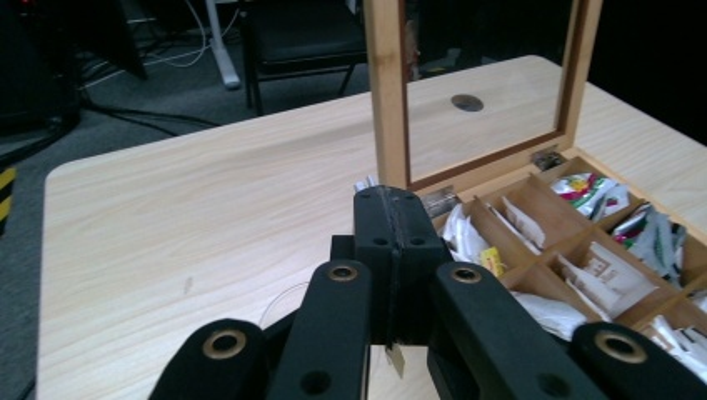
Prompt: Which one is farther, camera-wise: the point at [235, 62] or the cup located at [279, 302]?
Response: the point at [235, 62]

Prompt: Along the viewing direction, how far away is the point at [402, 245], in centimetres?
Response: around 8.3 cm

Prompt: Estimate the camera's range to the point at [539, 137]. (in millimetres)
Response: around 351 mm

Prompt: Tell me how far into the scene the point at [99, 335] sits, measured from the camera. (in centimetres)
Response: around 28.7 cm

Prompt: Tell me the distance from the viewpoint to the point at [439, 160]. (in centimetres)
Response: around 29.9 cm

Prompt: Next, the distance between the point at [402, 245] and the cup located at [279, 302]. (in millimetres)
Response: around 255 mm

